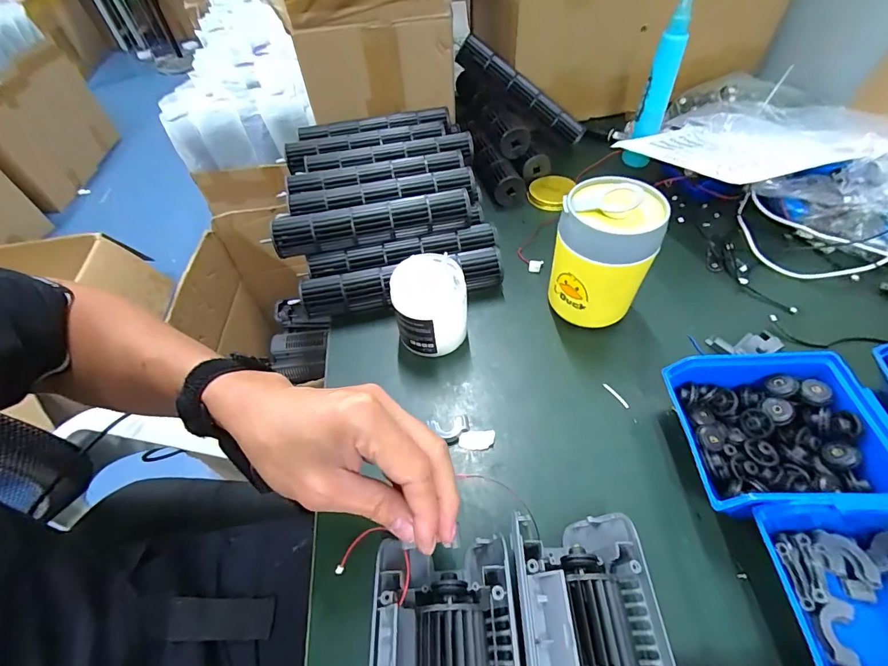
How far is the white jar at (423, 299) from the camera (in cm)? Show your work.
Opposite edges: (429, 253), (429, 357)
Physical size ≈ 10.8 cm
Size in pixels = 357 − 253 = 104 px
Focal length ≈ 410 px
Distance from the camera = focal length × physical size / size in pixels = 410 × 10.8 / 104 = 42.6 cm
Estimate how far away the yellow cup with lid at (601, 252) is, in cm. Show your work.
Opposite edges: (624, 177), (588, 328)
Physical size ≈ 15.7 cm
Size in pixels = √((624 − 588)² + (328 − 177)²) = 155 px
Distance from the camera = focal length × physical size / size in pixels = 410 × 15.7 / 155 = 41.5 cm
